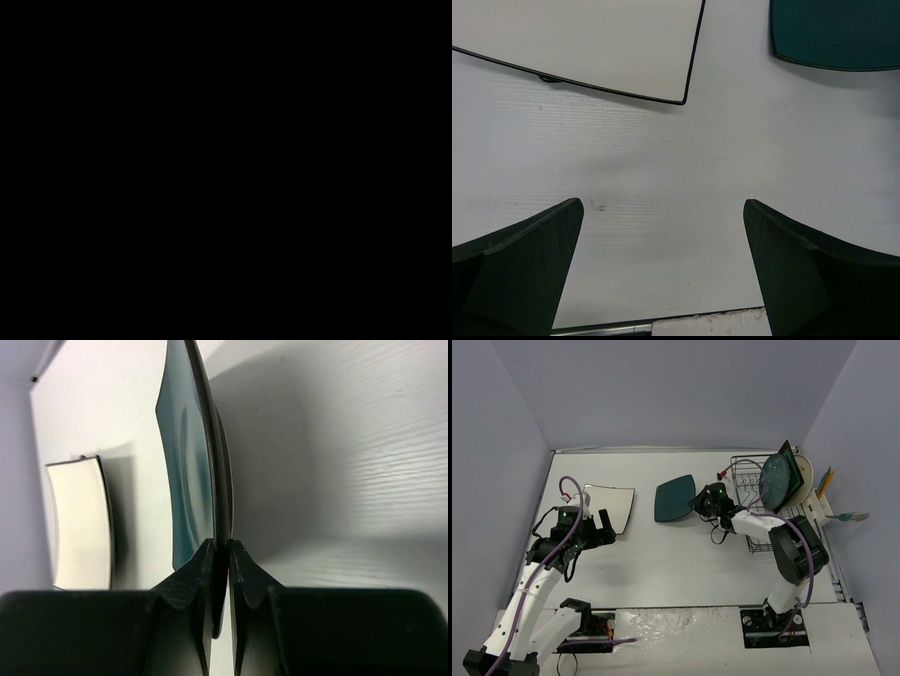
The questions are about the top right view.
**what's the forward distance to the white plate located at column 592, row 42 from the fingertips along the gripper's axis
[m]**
0.164 meters

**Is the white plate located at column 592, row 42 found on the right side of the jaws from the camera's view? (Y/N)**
N

